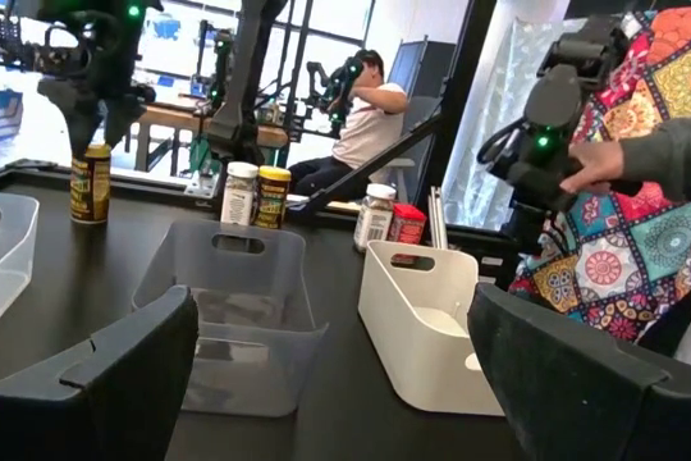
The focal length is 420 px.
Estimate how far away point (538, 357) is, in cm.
7.9
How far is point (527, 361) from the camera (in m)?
0.08
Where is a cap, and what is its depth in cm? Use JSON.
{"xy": [243, 170], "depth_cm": 60.8}
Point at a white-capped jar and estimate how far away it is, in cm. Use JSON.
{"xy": [374, 219], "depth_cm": 67.3}
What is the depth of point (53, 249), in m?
0.51
